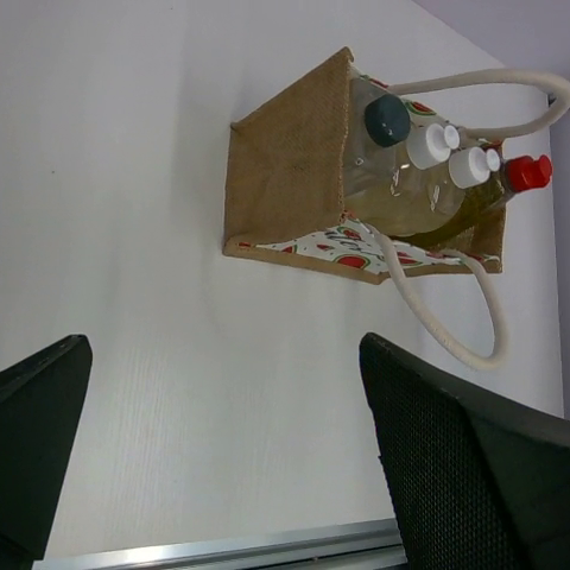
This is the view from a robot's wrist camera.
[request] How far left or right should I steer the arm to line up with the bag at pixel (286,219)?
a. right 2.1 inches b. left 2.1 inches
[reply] a
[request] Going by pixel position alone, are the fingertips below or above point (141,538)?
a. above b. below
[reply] a
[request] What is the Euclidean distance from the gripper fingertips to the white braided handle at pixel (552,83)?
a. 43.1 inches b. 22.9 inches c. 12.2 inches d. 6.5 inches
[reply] c
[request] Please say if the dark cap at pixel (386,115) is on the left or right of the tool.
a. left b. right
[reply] b
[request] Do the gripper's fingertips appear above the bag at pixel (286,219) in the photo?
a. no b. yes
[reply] a
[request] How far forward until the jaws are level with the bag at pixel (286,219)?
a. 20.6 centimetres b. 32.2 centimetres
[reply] a
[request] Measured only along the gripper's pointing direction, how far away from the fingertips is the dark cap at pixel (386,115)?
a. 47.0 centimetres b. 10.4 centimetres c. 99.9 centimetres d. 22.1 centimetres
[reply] d
